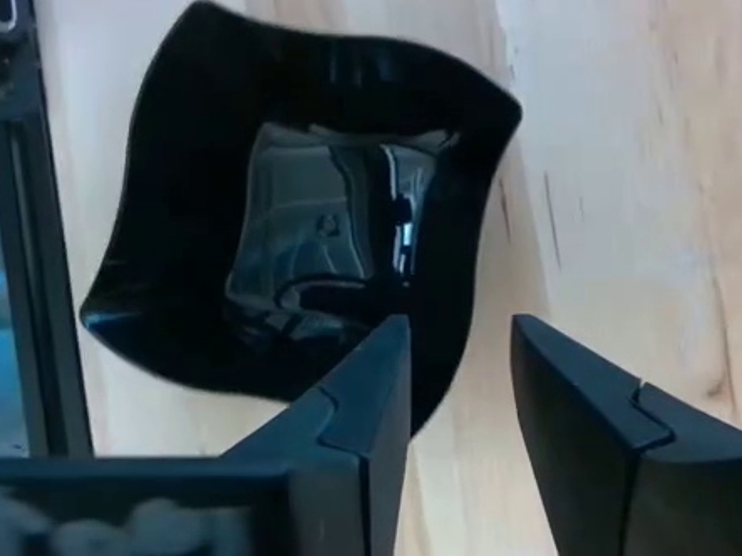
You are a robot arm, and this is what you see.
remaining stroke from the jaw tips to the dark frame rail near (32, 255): 5.8 centimetres
